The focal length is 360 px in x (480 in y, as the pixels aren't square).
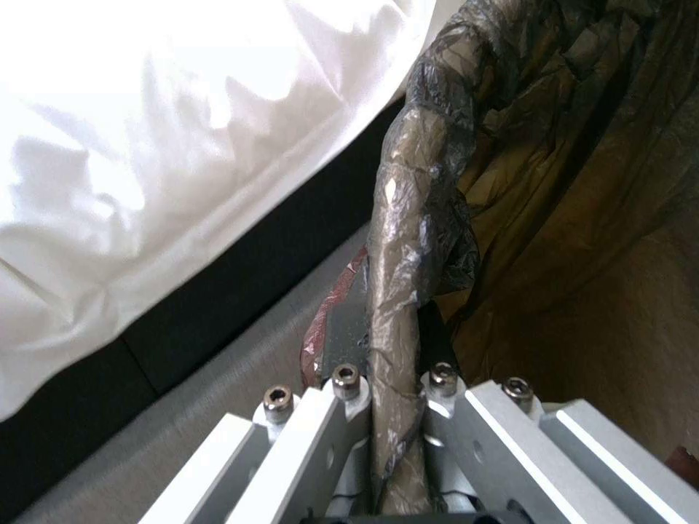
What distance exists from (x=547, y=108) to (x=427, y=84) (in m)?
0.093

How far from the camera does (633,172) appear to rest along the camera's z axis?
19.2cm

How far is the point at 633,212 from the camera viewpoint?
0.201 m

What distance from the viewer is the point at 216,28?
0.326 m

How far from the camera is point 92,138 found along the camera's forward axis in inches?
11.51

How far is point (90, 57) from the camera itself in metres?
0.285

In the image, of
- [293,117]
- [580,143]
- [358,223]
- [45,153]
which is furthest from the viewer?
[358,223]

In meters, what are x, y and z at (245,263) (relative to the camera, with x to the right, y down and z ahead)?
(-0.127, -0.001, 0.437)

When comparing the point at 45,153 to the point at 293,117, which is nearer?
the point at 45,153

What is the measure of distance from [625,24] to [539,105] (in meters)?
0.040

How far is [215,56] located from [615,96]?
311 mm

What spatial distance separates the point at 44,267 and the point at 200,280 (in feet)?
0.468

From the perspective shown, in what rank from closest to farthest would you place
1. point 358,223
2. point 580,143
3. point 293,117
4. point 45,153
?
point 580,143 → point 45,153 → point 293,117 → point 358,223

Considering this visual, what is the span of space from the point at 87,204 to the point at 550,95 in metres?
0.346

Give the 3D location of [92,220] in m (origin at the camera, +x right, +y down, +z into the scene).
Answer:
(-0.221, -0.029, 0.305)

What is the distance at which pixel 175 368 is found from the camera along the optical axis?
1.406 ft

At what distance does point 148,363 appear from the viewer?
1.332 feet

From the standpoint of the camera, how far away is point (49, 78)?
0.901 feet

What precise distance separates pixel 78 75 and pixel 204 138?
0.101m

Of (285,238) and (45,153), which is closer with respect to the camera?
(45,153)

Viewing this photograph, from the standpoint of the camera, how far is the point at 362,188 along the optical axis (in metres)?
0.534

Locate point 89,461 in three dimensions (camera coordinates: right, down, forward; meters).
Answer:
(-0.306, 0.174, 0.417)

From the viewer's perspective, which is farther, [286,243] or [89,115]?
[286,243]
